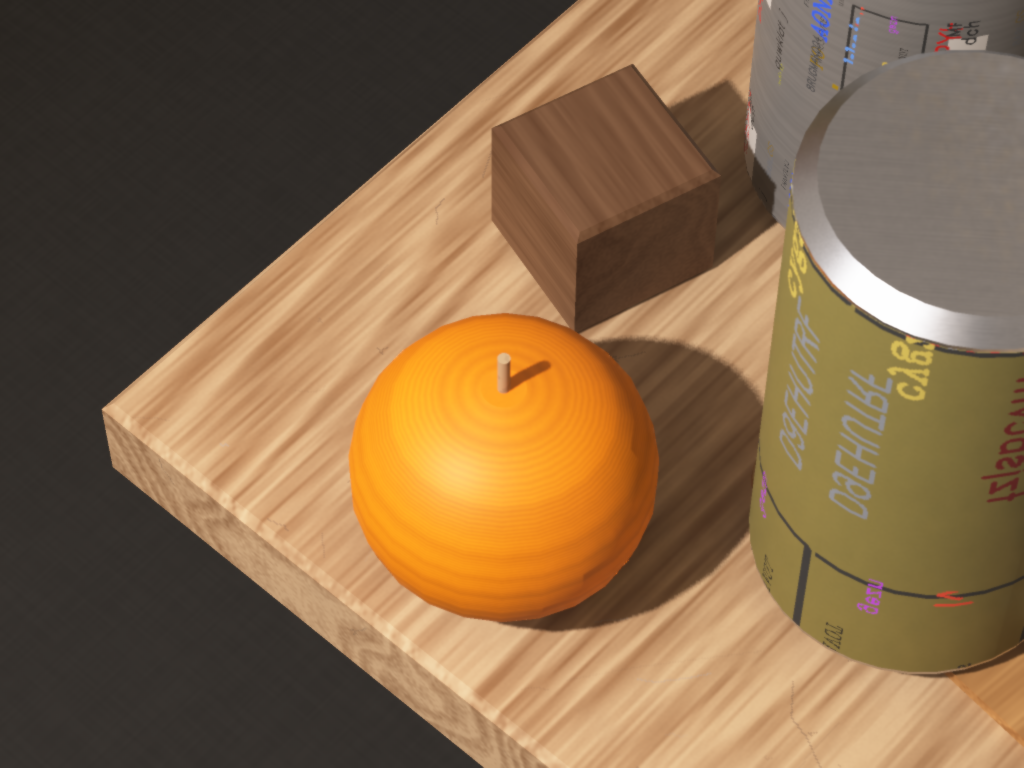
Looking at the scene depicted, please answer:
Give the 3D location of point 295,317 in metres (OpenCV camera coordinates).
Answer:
(-0.047, -0.014, 0.680)

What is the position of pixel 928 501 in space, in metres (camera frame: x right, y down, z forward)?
(0.076, 0.021, 0.570)

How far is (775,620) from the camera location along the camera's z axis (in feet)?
2.094

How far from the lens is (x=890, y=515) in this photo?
1.895 feet

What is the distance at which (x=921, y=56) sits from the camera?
56.1cm

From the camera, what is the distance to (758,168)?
0.687 metres

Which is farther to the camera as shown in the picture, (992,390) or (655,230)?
(655,230)

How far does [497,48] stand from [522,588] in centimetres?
116.1

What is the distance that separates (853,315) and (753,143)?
6.08 inches

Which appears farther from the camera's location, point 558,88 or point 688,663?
point 558,88

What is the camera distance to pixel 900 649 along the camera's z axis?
616 millimetres

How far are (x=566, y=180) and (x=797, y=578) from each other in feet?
0.331

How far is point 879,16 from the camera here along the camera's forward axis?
0.616 m

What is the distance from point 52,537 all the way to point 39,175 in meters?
0.230

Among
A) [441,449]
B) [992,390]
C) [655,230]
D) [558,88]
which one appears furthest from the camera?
[558,88]

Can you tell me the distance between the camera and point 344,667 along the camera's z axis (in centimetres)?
152.4

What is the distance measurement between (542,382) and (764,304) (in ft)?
0.312

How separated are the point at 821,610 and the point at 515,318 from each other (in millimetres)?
83

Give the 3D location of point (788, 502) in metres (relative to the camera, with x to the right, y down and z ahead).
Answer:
(0.053, 0.023, 0.601)

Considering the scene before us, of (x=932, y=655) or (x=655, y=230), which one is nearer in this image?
(x=932, y=655)

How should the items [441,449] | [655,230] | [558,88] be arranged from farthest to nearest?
[558,88], [655,230], [441,449]

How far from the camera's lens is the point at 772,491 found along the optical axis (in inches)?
23.94

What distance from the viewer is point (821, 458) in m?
0.578
